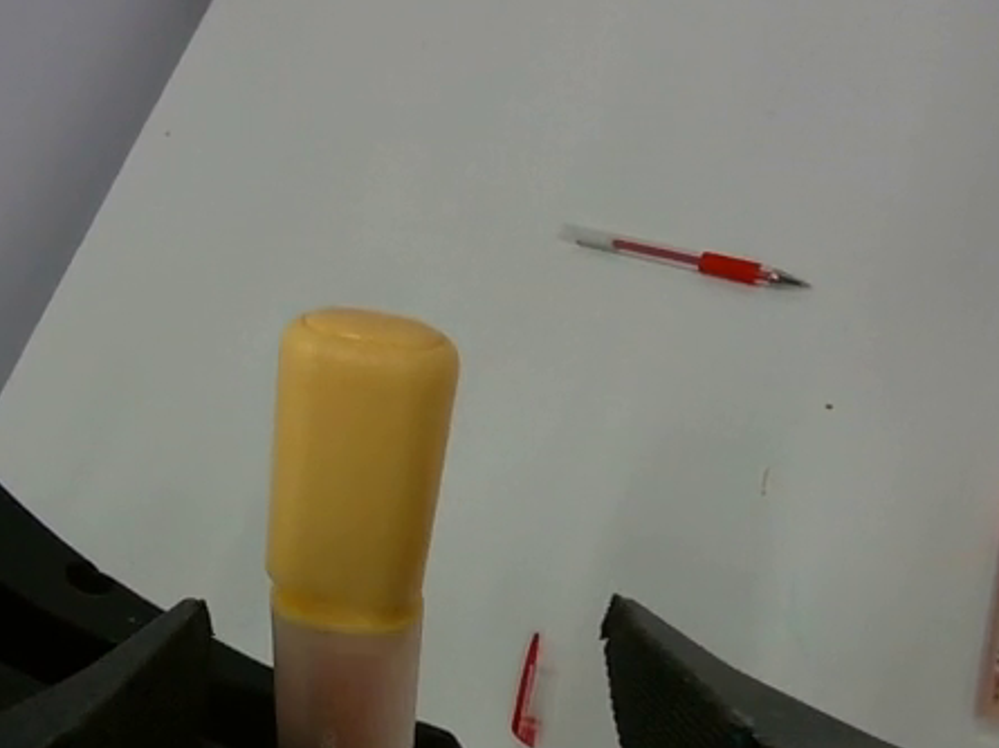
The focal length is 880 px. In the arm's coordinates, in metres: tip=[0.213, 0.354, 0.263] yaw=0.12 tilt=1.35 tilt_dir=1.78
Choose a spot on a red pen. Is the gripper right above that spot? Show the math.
Red pen: pixel (715, 263)
Spot straight below the gripper: (406, 623)
Gap right in the picture ≈ 0.064 m
Gap up in the picture ≈ 0.254 m
Picture right, in the arm's axes = (cos(yaw), sin(yaw)) = (cos(0.12), sin(0.12)) = (0.993, 0.120)
Picture up, in the arm's axes = (-sin(yaw), cos(yaw)) = (-0.120, 0.993)
Move = gap right × picture right + gap up × picture up = 0.064 × (0.993, 0.120) + 0.254 × (-0.120, 0.993) = (0.033, 0.260) m
New position = tip + move = (0.213, 0.354) + (0.033, 0.260) = (0.246, 0.614) m
Length of the move = √(0.033² + 0.260²) = 0.262 m
Lined up (within 0.02 m)? 0.262 ≥ 0.02, so no
